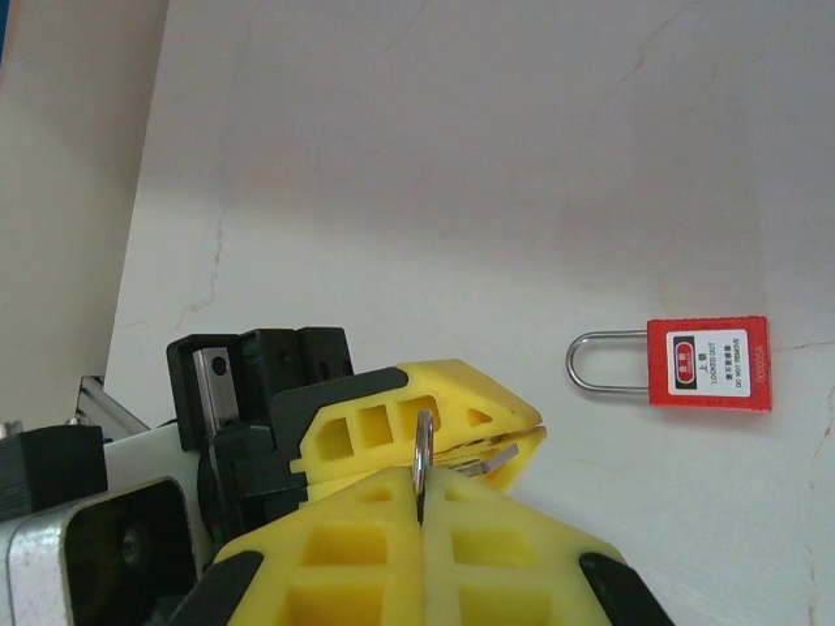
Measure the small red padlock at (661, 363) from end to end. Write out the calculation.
True span ≈ 9.1 cm
Edges: (566, 363), (770, 363)
Apparent span = 770 − 566 = 204 px
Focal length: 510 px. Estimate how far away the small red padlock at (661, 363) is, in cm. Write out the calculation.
Depth = focal length × true span / apparent span = 510 × 9.1 / 204 = 22.8 cm
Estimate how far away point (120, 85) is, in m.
0.602
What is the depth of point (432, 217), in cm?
33.0
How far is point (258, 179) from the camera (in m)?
0.450
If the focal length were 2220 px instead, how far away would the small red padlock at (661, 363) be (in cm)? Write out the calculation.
Depth = focal length × true span / apparent span = 2220 × 9.1 / 204 = 99.0 cm
